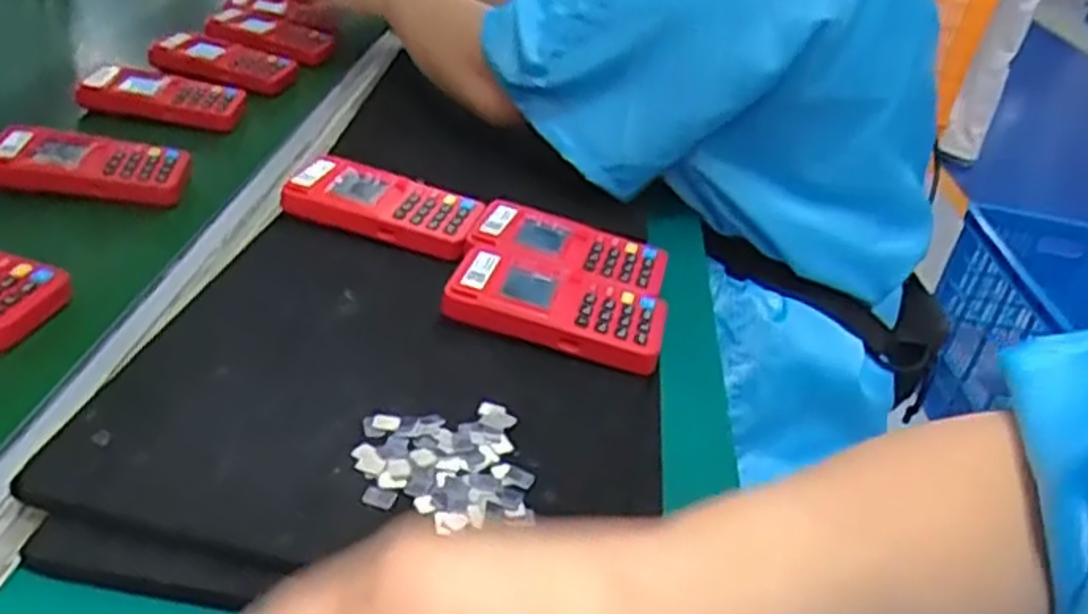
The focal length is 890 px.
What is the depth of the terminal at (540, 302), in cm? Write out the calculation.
Opposite edges: (449, 278), (663, 341)
Physical size ~ 12.7 cm
Size in pixels = sqrt((663 - 449)**2 + (341 - 278)**2) = 223 px
Distance from the camera = focal length * physical size / size in pixels = 890 * 12.7 / 223 = 50.7 cm
